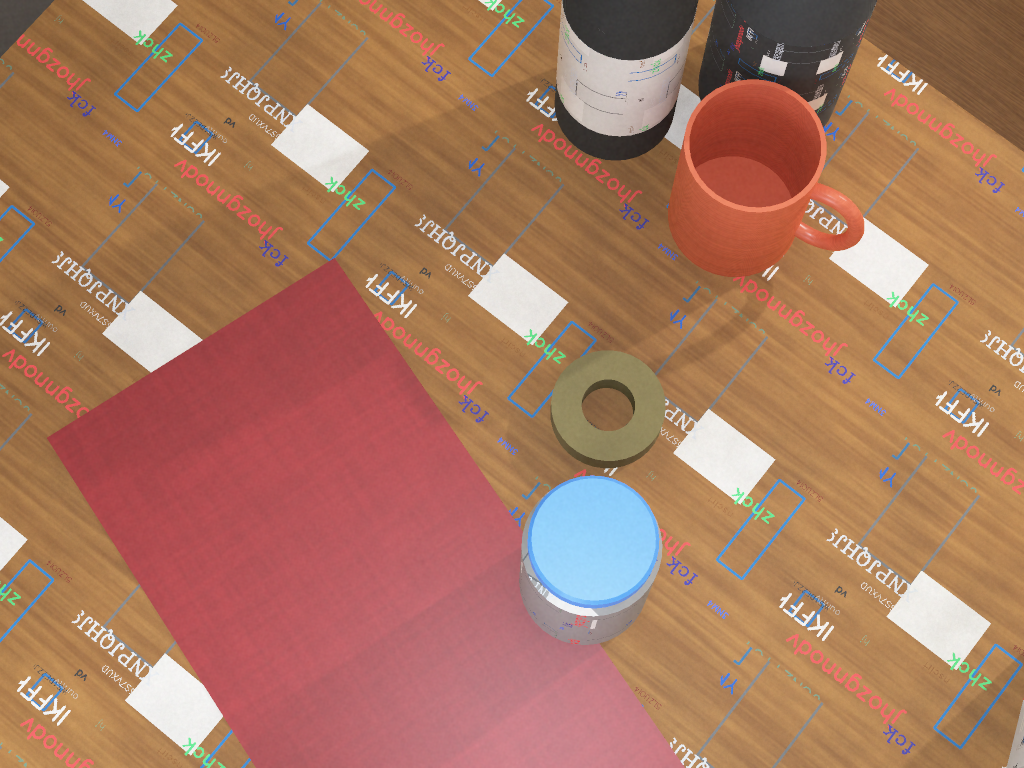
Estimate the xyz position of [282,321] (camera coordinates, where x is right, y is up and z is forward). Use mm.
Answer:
(-140, 38, 1284)

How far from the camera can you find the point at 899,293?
4.244ft

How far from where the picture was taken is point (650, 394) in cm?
125.5

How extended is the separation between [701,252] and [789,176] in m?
0.076

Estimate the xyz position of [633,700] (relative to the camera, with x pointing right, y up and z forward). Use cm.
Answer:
(7.1, -18.4, 122.4)

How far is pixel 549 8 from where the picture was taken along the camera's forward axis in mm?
1343

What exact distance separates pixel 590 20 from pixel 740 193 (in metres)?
0.208

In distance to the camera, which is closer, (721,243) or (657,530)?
(657,530)

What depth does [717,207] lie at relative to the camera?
1195mm

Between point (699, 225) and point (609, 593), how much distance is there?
0.811 feet

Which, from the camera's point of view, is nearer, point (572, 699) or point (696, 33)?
point (572, 699)

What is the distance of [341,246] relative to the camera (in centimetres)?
129.9

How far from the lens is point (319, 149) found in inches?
51.80

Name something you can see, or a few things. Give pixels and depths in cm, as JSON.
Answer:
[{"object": "jar", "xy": [588, 559], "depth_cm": 111.6}]

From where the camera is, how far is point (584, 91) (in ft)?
4.041

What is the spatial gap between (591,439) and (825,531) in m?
0.150

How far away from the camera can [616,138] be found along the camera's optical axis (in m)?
1.281

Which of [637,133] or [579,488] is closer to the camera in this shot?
[579,488]
